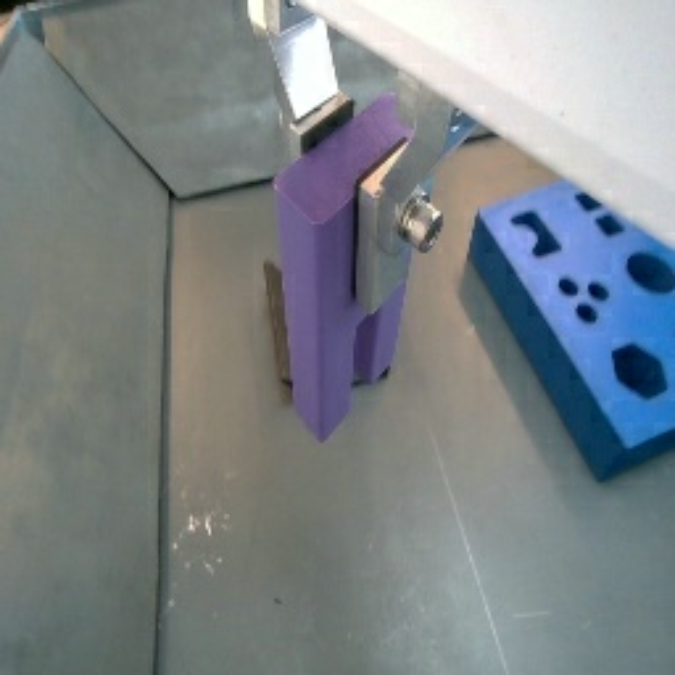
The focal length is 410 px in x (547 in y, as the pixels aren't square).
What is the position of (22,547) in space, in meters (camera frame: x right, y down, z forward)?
(-0.205, 0.105, 0.272)

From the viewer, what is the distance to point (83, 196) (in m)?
0.453

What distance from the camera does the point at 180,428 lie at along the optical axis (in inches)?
15.72

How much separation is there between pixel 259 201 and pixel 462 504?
38.2 cm

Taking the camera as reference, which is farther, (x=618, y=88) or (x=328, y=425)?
(x=328, y=425)

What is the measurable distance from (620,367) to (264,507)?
0.335 metres

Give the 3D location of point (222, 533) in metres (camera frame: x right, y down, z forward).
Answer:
(-0.091, 0.126, 0.349)

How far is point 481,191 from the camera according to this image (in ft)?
1.773

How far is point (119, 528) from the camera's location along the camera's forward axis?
0.324m

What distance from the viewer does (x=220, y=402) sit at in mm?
411

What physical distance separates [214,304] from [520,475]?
0.342 meters

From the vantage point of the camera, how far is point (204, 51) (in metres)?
0.543

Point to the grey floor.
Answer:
[399, 555]

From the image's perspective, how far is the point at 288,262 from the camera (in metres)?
0.139

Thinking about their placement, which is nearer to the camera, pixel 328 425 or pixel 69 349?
pixel 328 425

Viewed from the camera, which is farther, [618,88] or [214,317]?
[214,317]

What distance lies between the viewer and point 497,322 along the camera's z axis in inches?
17.21

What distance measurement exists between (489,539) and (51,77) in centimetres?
61.5
